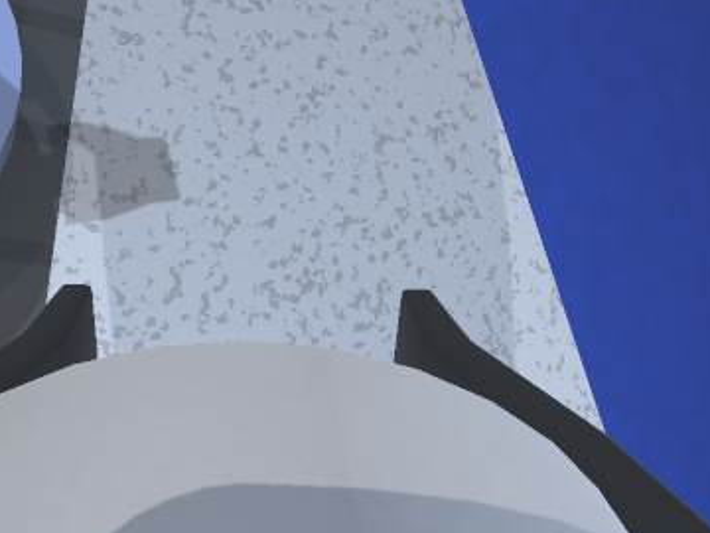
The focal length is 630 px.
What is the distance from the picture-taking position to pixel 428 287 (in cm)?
24.4

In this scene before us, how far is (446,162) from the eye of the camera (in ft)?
0.84

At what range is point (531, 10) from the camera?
133.1 centimetres

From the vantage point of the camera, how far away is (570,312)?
1.29m

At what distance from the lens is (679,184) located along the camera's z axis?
1.49 m

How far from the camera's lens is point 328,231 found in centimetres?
22.4

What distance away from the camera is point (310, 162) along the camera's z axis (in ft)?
0.73

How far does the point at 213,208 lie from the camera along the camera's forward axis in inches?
8.00
